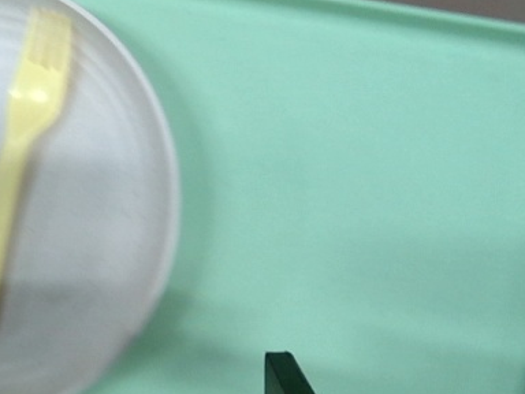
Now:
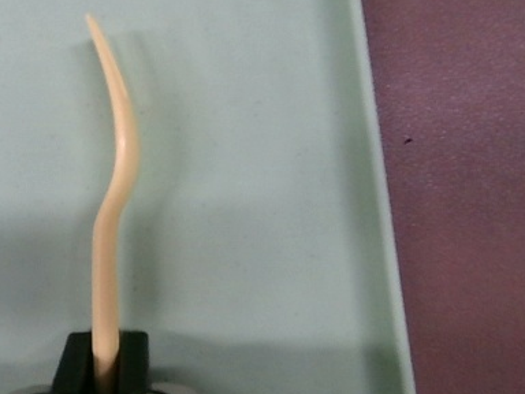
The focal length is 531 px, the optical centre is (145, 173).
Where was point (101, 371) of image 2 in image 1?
moved
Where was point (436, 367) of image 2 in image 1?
out of view
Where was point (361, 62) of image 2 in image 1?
out of view
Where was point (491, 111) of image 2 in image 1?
out of view
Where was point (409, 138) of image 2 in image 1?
out of view
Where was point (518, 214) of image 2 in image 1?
out of view
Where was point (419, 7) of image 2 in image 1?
out of view
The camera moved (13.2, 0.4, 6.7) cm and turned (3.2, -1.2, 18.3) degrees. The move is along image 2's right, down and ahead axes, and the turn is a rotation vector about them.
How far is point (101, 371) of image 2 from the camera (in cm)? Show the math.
In image 1: it moved, so can't triangulate
Depth by eye ≈ 13.8 cm
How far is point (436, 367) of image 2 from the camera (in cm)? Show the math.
In image 1: out of view, so can't triangulate
Depth by eye ≈ 14.3 cm
